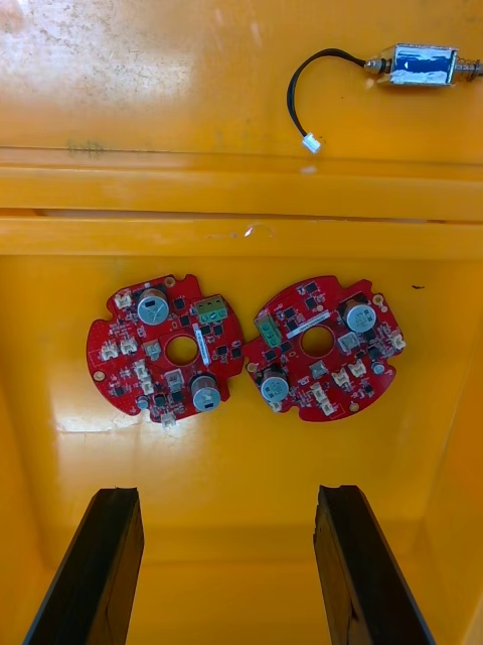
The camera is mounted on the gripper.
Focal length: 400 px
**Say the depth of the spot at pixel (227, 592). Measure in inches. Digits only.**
12.0

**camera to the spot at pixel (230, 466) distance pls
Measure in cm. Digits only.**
28.2

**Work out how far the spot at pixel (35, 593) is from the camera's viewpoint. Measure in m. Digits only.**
0.290

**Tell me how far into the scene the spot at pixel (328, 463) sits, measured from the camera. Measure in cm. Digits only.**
28.6

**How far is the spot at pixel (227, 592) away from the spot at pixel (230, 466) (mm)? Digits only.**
110

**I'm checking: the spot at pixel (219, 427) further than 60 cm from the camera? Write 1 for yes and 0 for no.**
0

